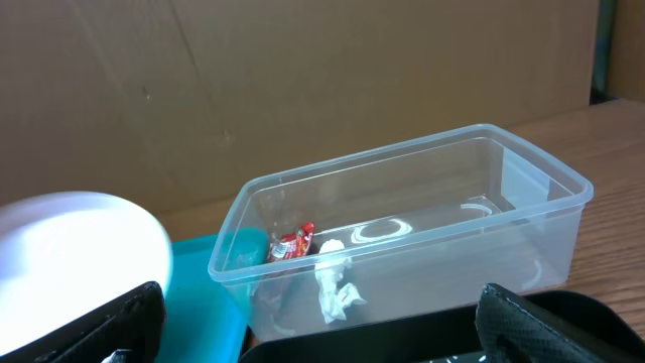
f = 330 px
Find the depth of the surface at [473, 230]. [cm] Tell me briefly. The range from the camera to the surface at [473, 230] is 24.6 cm.
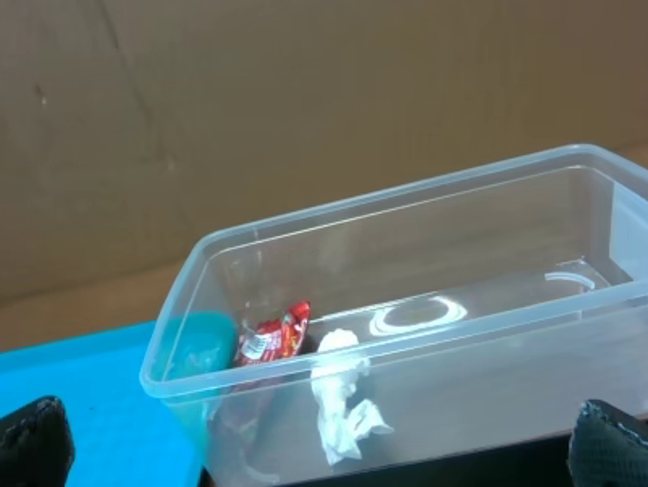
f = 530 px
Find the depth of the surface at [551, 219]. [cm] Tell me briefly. The range from the camera to the surface at [551, 219] is 42.0 cm.
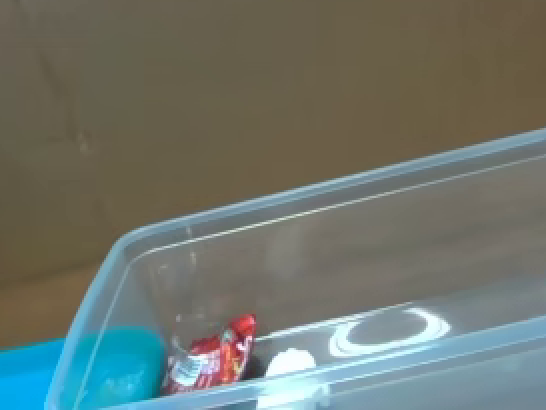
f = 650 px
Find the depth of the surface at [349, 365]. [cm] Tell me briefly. The range from the camera to the surface at [349, 365] is 25.1 cm.
